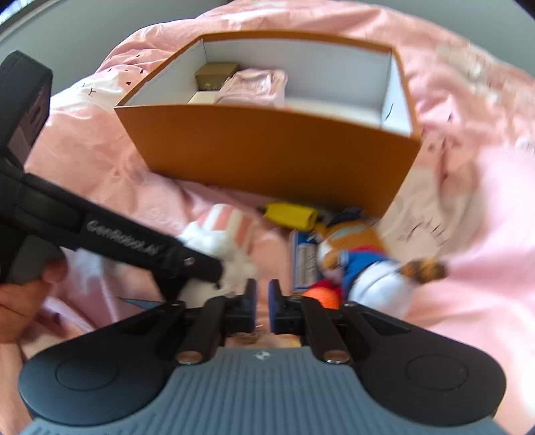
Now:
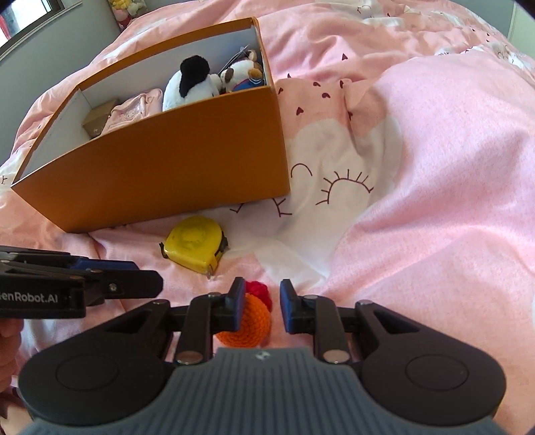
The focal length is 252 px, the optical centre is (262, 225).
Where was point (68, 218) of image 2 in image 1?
[161, 159]
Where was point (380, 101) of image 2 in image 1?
[474, 176]
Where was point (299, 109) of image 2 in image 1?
hidden
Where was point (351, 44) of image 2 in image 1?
[458, 109]
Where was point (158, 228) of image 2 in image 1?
[256, 202]
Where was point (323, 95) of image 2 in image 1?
[429, 148]
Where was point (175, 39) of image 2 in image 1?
[317, 37]
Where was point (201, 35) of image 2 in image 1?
[342, 44]
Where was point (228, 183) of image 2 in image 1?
[340, 192]
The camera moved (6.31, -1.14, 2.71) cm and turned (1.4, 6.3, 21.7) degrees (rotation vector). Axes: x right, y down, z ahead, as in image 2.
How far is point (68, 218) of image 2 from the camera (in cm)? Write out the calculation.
Same point in image 1: (161, 159)
Lens distortion: too large to triangulate
Depth by eye ≈ 22.7 cm
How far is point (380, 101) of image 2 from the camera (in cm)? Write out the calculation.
Same point in image 1: (474, 176)
Lens distortion: too large to triangulate
Depth by eye ≈ 19.9 cm
